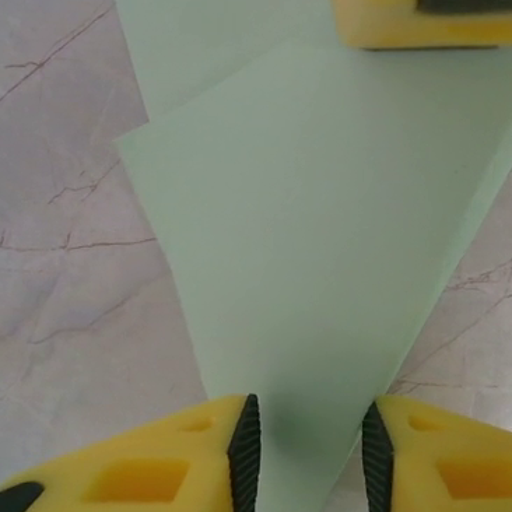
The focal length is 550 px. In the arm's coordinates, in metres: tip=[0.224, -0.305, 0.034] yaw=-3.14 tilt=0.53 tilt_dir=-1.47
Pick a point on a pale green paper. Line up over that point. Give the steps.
Pale green paper: pixel (318, 192)
Spot straight below the gripper: (315, 393)
Offset right in the picture ≈ 0.001 m
Offset up in the picture ≈ 0.042 m
Picture right, in the arm's axes = (cos(yaw), sin(yaw)) = (cos(-3.14), sin(-3.14)) = (-1.000, -0.002)
Picture up, in the arm's axes = (-sin(yaw), cos(yaw)) = (0.002, -1.000)
Move = offset right × picture right + offset up × picture up = 0.001 × (-1.000, -0.002) + 0.042 × (0.002, -1.000) = (-0.001, -0.042) m
New position = tip + move = (0.224, -0.305) + (-0.001, -0.042) = (0.223, -0.347) m
Length of the move = √((-0.001)² + (-0.042)²) = 0.042 m
Lined up before moving (within 0.02 m)? 0.042 ≥ 0.02, so no
